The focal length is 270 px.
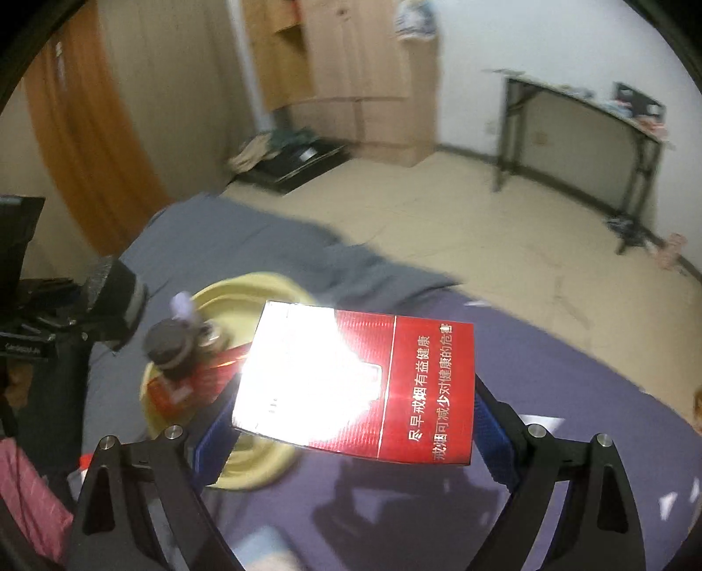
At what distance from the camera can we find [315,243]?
50.0 centimetres

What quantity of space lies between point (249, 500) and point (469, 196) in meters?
1.64

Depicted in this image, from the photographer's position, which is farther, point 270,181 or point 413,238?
point 270,181

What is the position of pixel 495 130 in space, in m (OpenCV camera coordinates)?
(0.980, -1.110, 1.390)

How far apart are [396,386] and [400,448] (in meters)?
0.02

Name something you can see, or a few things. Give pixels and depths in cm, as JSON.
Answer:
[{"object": "glossy red cigarette box", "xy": [364, 387], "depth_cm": 9.5}]

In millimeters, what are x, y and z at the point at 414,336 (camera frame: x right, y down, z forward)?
(26, 16, 104)

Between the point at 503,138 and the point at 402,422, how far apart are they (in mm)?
1942

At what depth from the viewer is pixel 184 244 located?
0.62 meters

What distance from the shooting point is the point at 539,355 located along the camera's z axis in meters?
0.30

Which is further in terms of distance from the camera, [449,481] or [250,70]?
[250,70]

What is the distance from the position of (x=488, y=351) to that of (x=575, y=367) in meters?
0.14

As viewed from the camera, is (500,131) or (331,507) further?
(500,131)

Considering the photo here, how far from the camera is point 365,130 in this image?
64.76 inches

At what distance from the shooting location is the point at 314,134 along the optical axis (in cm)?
190.0

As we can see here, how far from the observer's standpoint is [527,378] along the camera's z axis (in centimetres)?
28.3

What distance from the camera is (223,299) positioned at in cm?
43.3

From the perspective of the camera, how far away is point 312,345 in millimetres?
104
